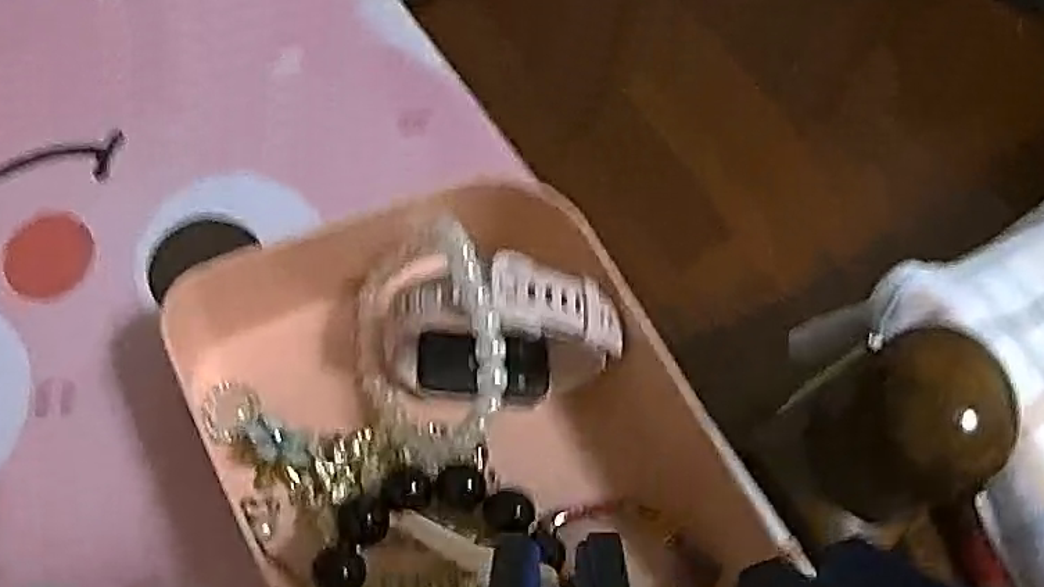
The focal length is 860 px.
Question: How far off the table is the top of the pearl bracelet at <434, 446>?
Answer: 2.3 in.

